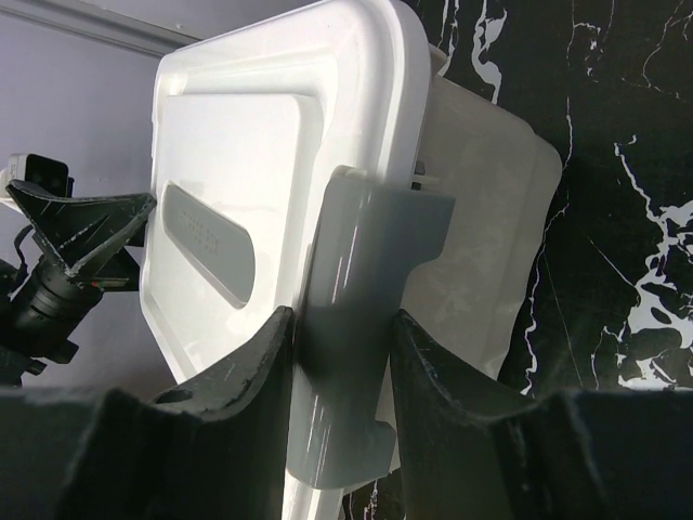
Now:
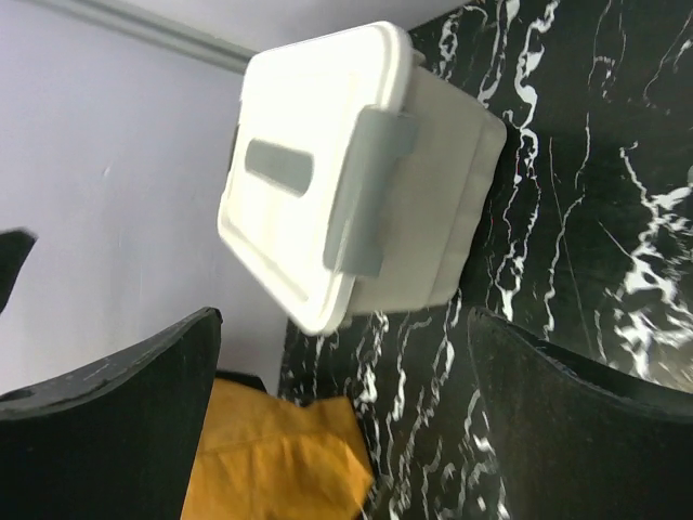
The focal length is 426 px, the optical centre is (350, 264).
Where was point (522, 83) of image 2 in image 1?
[481, 59]
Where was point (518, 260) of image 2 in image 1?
hidden
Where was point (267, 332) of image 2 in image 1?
hidden
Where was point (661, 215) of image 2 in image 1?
[672, 233]
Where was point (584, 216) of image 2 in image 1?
[569, 231]
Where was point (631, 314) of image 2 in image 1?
[639, 361]
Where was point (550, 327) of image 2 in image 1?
[533, 370]
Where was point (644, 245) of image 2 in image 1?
[651, 272]
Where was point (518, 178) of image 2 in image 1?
hidden
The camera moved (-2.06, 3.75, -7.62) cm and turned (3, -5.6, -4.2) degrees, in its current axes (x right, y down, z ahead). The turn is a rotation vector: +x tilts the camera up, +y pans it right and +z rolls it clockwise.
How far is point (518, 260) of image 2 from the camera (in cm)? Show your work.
In image 1: hidden, so can't triangulate
Depth by eye ≈ 34.0 cm
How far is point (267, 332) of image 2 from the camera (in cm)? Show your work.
In image 1: hidden, so can't triangulate
Depth by eye ≈ 72.1 cm
